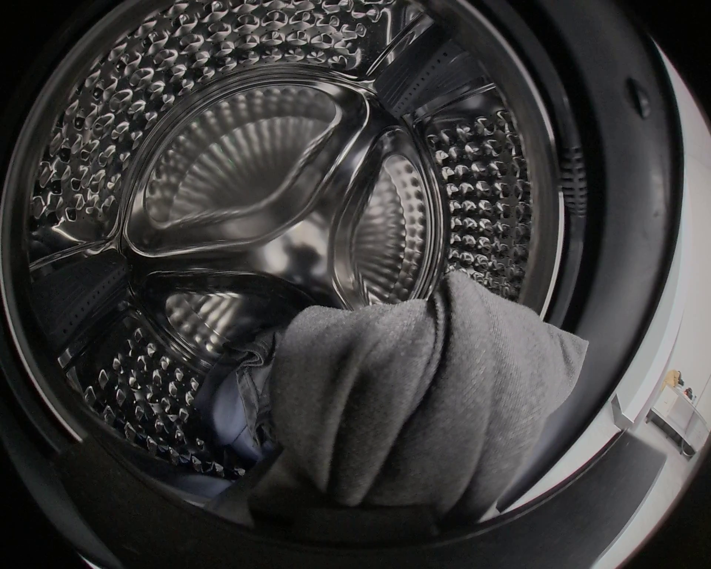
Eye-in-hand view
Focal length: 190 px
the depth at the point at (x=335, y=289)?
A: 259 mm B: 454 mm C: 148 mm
A

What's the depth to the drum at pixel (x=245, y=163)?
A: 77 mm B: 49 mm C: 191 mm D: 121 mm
C

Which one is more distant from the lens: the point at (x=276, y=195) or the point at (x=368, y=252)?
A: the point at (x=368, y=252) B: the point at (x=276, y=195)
A

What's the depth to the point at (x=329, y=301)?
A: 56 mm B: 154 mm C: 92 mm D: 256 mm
D

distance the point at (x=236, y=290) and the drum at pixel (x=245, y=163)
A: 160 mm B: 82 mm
A

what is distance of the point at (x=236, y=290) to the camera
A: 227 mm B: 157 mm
A

